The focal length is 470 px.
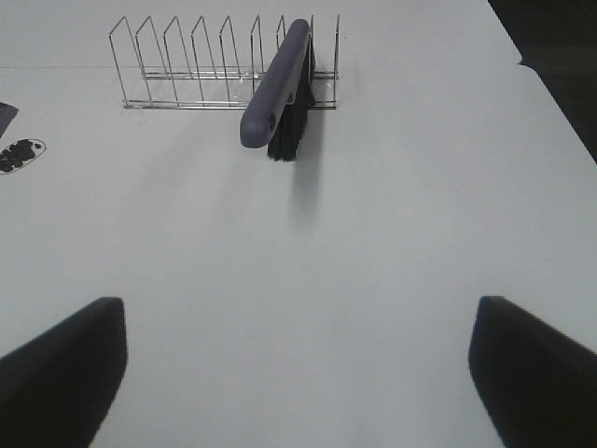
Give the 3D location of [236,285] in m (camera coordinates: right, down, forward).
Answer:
(-0.060, 0.073, 0.448)

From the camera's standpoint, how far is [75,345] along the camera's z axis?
9.4 cm

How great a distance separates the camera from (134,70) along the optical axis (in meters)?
0.743

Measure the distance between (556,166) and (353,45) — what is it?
0.387 metres

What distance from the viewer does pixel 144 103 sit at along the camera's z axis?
677 millimetres

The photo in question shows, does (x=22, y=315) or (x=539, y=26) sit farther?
(x=539, y=26)

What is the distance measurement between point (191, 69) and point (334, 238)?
1.357 feet

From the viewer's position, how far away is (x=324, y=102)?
66.9cm

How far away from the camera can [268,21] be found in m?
0.861

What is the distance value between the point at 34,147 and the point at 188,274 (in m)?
0.310

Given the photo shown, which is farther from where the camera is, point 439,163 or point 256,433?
point 439,163

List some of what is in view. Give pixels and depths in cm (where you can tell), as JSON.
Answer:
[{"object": "brush", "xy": [281, 78], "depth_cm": 47.2}, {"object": "wire rack", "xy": [187, 65]}, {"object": "beans", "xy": [19, 154], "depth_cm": 59.8}]

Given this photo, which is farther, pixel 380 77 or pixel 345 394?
pixel 380 77

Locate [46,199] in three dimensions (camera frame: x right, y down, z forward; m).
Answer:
(-0.289, -0.011, 0.539)

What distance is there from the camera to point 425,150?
586 millimetres

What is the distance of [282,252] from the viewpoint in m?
0.475

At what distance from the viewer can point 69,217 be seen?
1.696ft

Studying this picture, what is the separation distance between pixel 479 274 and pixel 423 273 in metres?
0.052
